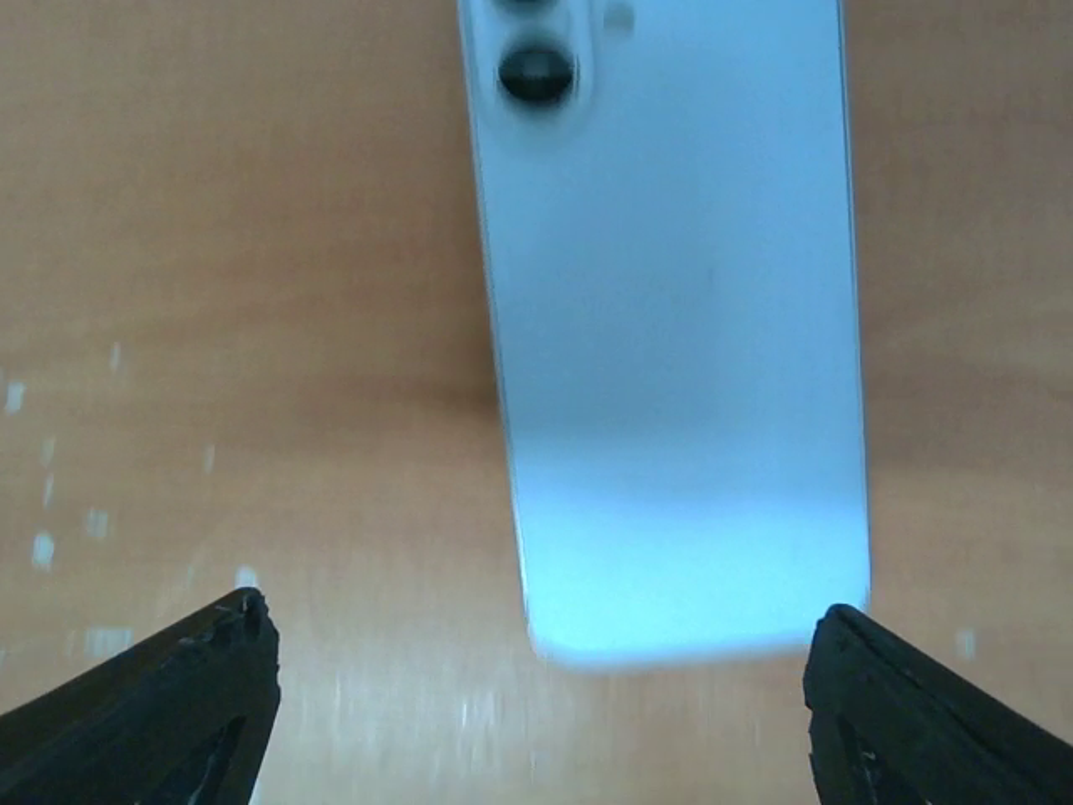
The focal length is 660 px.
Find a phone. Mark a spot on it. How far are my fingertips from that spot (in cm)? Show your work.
Where the fingertips would meet: at (546, 623), depth ≈ 9.6 cm
Phone: at (661, 143), depth ≈ 12.4 cm
Forward = object depth − fingertip depth = 12.4 − 9.6 = 2.8 cm
Right of the fingertips ≈ 2.2 cm
Down from the fingertips ≈ -8.1 cm
Straight-line distance = √(forward² + right² + down²) = √(2.8² + 2.2² + (-8.1)²) = 8.8 cm
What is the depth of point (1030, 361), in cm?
13.5
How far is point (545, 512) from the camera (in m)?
0.133
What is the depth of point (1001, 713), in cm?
6.3
